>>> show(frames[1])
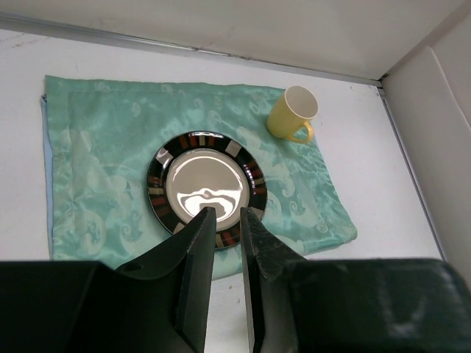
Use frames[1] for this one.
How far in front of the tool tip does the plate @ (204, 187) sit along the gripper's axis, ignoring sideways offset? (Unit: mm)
approx. 242 millimeters
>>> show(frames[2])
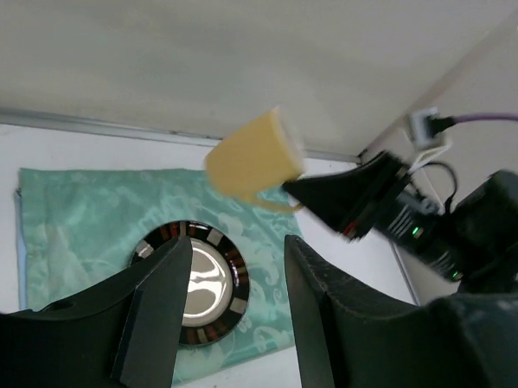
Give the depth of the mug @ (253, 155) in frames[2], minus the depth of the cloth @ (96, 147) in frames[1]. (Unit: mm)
-108 millimeters
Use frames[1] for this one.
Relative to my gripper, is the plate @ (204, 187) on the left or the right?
left
